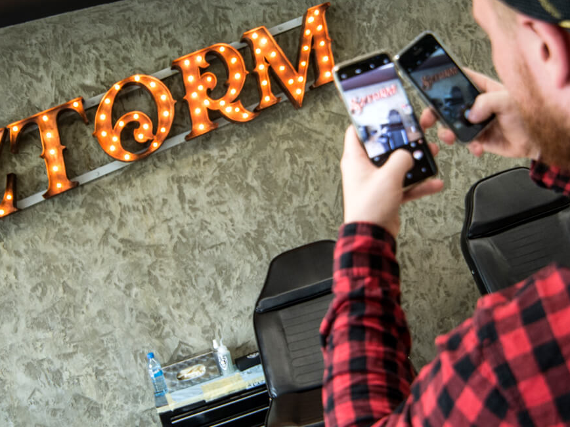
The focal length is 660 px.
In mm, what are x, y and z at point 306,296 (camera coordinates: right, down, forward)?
(107, 405, 3194)

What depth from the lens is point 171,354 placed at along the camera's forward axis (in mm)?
3795

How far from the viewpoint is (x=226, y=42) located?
12.7 ft

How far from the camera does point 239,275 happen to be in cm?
385

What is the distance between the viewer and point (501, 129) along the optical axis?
105 centimetres

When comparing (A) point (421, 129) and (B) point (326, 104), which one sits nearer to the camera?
(A) point (421, 129)

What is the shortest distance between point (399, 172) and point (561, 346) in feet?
1.01

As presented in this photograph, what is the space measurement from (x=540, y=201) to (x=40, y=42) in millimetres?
2772

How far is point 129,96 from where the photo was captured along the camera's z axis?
3782 millimetres

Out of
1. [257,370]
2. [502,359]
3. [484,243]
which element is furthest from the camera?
[257,370]

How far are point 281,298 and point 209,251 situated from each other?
2.57 ft

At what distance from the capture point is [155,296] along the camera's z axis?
3.79m

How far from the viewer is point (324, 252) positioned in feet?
10.7

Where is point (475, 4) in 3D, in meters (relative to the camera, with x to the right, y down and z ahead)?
(0.21, -0.23, 0.73)

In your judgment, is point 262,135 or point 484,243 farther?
point 262,135

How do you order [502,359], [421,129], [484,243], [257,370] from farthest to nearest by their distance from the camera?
[257,370] → [484,243] → [421,129] → [502,359]

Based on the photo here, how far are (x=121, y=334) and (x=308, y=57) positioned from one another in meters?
1.91

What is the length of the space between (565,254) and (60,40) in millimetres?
2870

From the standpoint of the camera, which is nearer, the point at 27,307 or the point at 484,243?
the point at 484,243

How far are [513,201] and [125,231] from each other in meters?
2.10

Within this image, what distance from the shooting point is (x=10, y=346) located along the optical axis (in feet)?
12.1

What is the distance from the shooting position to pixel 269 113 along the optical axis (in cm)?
389

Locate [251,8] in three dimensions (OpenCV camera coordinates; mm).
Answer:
(-195, -1188, 3881)
